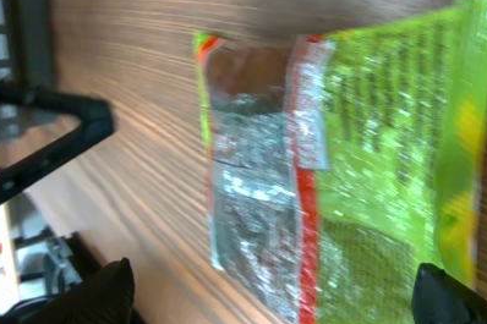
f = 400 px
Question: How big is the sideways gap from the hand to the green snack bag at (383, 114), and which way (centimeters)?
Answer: right by 3.4

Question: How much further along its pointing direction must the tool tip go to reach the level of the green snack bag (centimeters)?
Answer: 4.3

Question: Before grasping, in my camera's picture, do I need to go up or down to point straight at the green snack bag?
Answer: up

